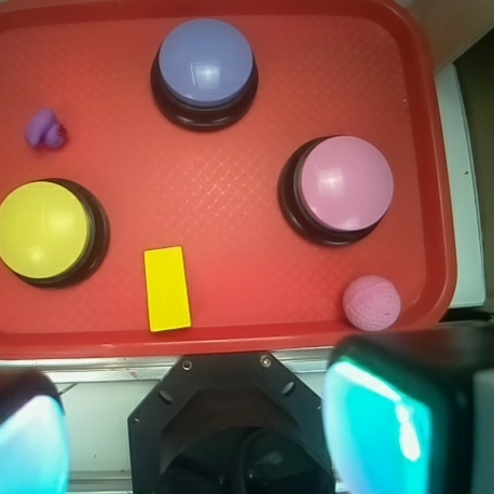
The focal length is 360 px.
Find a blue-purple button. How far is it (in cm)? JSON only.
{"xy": [204, 65], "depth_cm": 25.0}
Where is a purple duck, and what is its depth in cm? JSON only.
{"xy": [44, 129], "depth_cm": 25.9}
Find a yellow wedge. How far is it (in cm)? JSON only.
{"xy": [166, 287], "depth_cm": 26.2}
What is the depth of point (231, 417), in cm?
20.7
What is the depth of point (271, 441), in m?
0.194
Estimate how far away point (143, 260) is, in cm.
27.3
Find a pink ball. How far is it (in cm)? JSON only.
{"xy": [370, 303], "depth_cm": 24.8}
